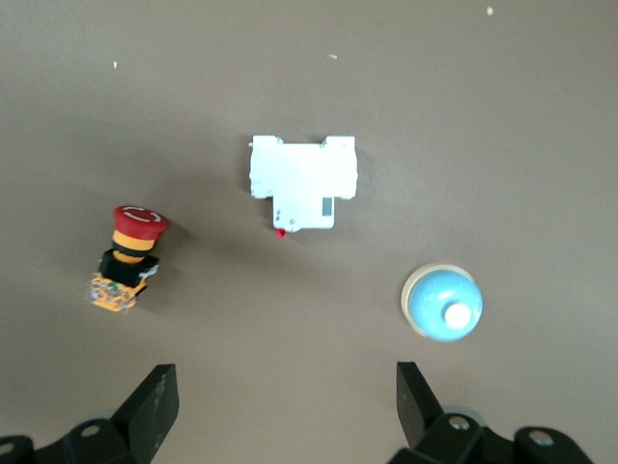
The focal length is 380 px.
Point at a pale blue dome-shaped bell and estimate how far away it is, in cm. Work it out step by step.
Pixel: (440, 295)
Opposite edges: (402, 303), (482, 303)
Apparent span = 482 − 402 = 80 px
True span ≈ 6.3 cm
Distance = focal length × true span / apparent span = 380 × 6.3 / 80 = 29.9 cm
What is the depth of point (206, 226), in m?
0.306
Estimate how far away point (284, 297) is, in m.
0.319
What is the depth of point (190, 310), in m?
0.317
